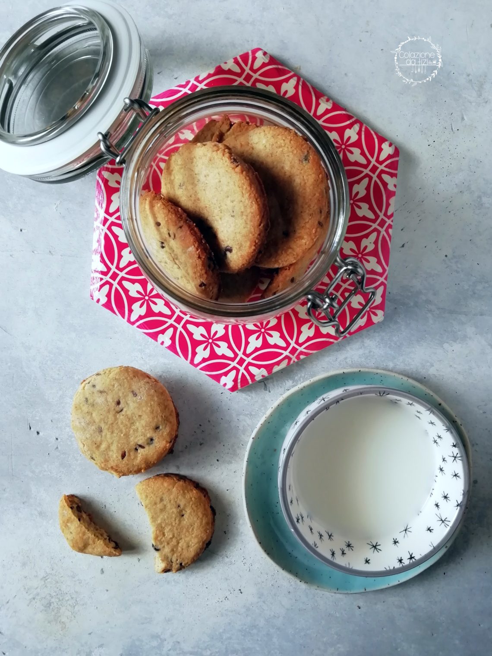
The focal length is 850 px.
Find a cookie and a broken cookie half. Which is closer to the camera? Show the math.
Cookie: pixel (285, 189), depth: about 43.0 cm
Broken cookie half: pixel (177, 519), depth: about 49.8 cm
Depths: 43.0 < 49.8
Closer to the camera: cookie
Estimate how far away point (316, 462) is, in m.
0.48
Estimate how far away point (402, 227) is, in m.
0.50
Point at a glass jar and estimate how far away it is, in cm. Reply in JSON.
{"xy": [258, 113], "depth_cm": 44.7}
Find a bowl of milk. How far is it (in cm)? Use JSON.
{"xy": [373, 479], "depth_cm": 48.1}
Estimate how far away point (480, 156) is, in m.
0.50
